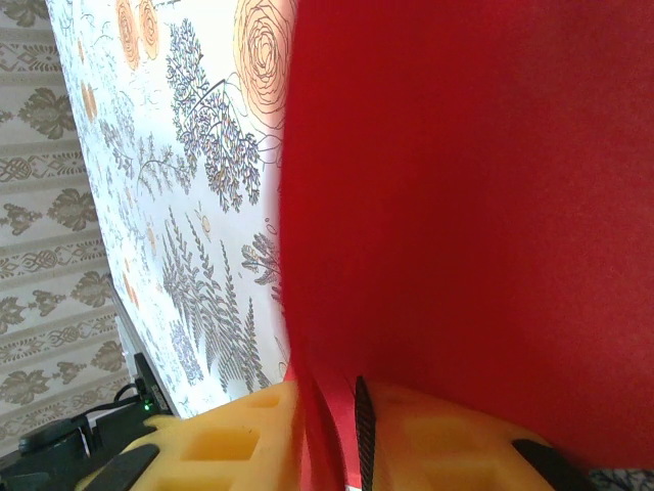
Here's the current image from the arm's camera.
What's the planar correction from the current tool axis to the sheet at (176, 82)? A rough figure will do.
6 cm to the left, then 6 cm up
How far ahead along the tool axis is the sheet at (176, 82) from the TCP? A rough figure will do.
around 11 cm
